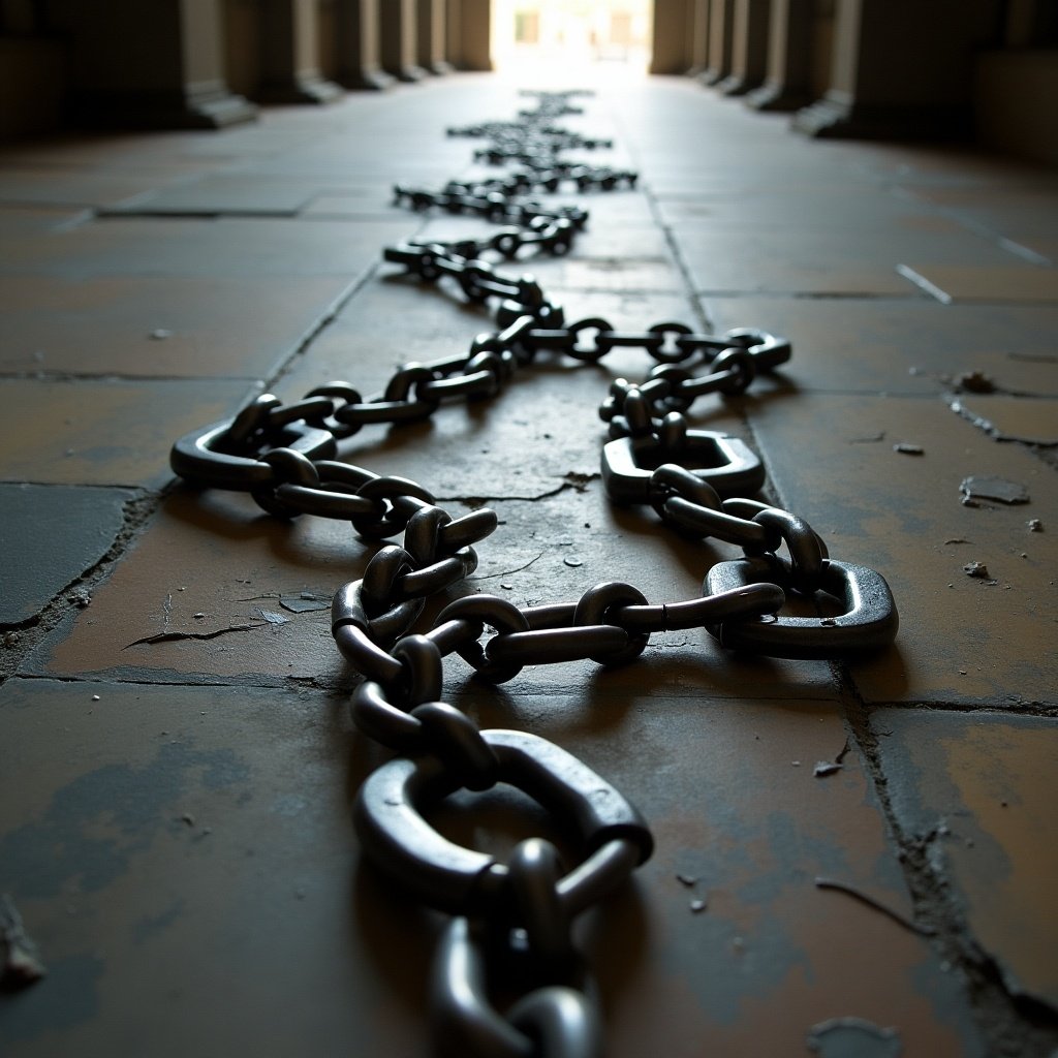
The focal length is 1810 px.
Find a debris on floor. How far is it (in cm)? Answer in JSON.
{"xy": [874, 905], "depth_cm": 83.7}
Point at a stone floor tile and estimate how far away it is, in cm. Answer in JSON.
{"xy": [269, 564], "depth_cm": 111.2}
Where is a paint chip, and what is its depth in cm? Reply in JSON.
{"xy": [993, 490], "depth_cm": 126.0}
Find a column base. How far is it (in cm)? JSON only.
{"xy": [161, 109], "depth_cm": 425.7}
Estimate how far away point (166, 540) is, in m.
1.15
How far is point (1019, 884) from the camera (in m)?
0.85
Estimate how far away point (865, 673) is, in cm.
99.9
